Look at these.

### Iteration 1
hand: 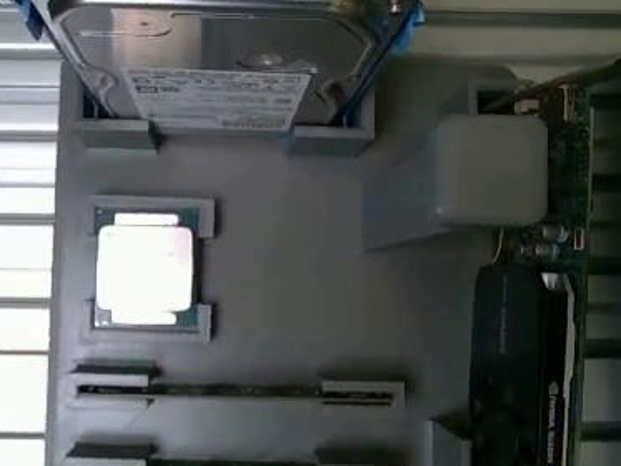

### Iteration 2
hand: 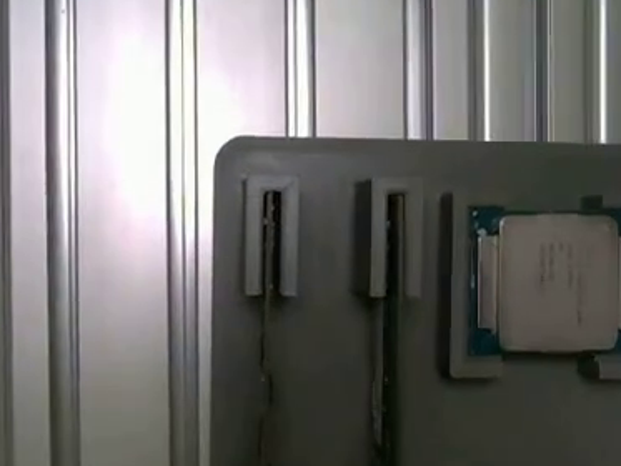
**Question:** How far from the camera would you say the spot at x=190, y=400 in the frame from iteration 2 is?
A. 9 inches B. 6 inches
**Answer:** A

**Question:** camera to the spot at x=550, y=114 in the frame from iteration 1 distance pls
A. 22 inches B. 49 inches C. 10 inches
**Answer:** C


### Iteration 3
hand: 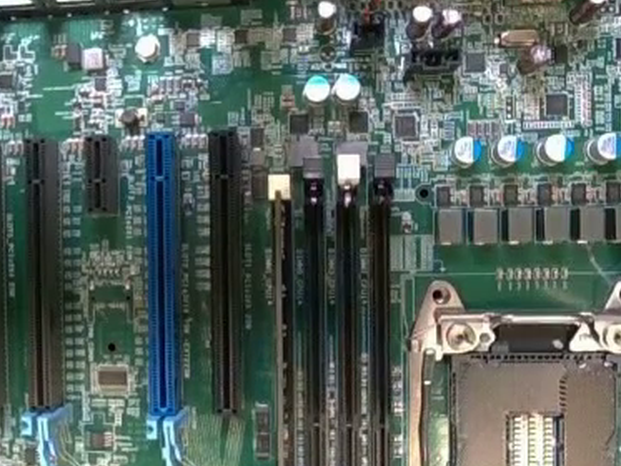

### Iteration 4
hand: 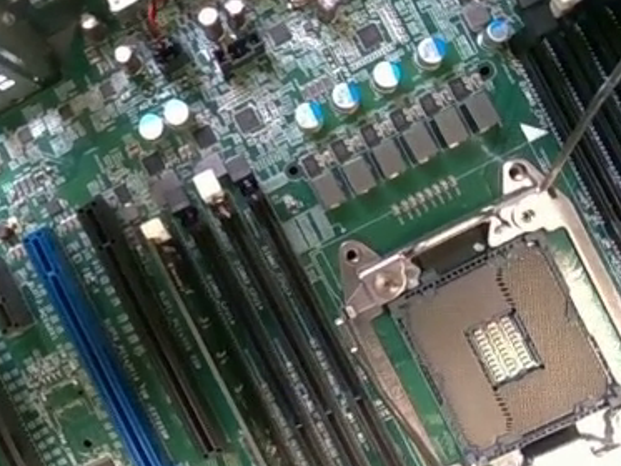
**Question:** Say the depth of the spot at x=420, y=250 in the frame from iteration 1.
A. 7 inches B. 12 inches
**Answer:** B

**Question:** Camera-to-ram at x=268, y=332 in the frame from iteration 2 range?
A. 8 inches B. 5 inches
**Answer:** A

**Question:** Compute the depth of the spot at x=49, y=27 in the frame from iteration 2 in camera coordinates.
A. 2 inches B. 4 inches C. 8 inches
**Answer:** C

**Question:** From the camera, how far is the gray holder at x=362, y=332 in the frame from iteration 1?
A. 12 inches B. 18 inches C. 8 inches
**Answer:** A

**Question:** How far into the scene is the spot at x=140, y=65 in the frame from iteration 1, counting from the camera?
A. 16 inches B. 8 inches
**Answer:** B

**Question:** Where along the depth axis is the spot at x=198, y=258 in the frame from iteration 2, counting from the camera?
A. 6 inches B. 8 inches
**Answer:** B

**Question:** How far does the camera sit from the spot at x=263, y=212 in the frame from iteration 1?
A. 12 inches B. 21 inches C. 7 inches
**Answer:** A

